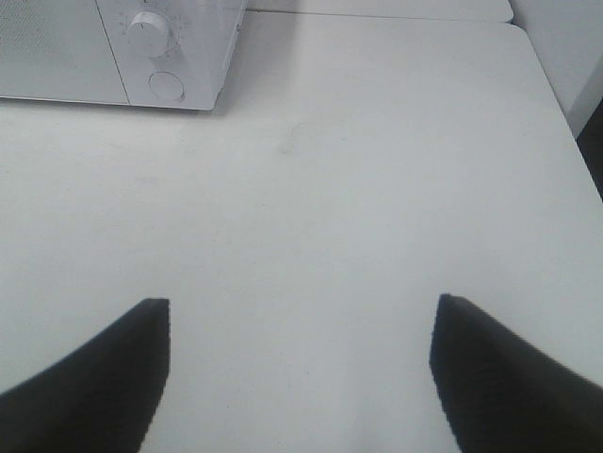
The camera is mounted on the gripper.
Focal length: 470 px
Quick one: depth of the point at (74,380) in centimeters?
Approximately 7.8 cm.
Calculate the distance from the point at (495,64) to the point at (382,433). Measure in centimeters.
Approximately 47.8 cm.
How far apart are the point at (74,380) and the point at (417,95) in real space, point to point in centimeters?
Approximately 54.1 cm.
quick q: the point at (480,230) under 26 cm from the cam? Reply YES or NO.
NO.
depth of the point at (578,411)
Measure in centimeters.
Approximately 7.0 cm.
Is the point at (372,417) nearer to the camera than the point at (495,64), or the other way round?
The point at (372,417).
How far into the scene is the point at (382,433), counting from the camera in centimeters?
Approximately 32.6 cm.
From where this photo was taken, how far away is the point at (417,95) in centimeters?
Approximately 56.3 cm.
